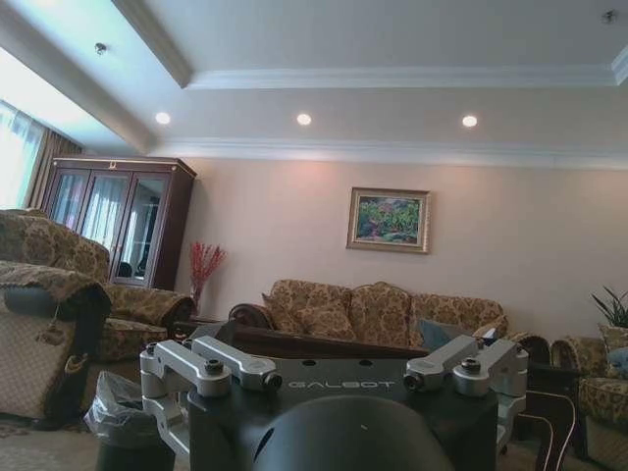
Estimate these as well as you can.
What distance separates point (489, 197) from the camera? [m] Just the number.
3.7
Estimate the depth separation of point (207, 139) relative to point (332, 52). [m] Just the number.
1.5
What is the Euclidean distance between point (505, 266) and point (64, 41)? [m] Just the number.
4.2
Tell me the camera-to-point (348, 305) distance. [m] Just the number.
3.5
